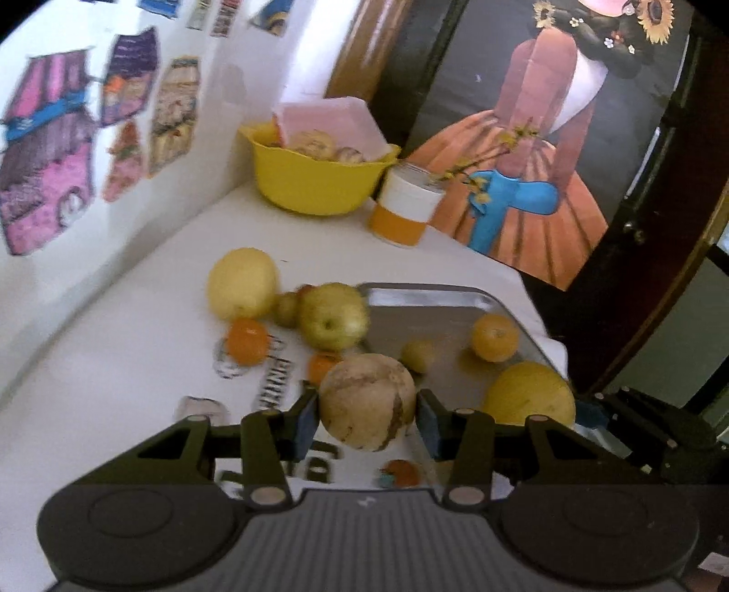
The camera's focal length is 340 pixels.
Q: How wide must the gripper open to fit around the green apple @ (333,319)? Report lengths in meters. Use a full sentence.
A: The width across the green apple @ (333,319) works out to 0.052 meters.
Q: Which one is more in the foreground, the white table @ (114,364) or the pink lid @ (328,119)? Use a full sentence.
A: Weighing the white table @ (114,364) against the pink lid @ (328,119) for camera distance, the nearer is the white table.
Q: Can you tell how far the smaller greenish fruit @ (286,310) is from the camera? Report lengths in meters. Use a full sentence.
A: In camera coordinates, the smaller greenish fruit @ (286,310) has a depth of 0.251 meters.
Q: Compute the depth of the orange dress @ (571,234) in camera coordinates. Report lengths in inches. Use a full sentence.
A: From the viewpoint of this photo, the orange dress @ (571,234) is 30.1 inches away.
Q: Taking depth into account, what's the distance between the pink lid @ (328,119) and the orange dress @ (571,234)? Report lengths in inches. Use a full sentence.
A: The segment joining the pink lid @ (328,119) and the orange dress @ (571,234) has a length of 27.9 inches.
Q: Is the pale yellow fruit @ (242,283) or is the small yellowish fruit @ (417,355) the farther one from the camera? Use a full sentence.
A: Between the pale yellow fruit @ (242,283) and the small yellowish fruit @ (417,355), the greater distance from the camera belongs to the small yellowish fruit.
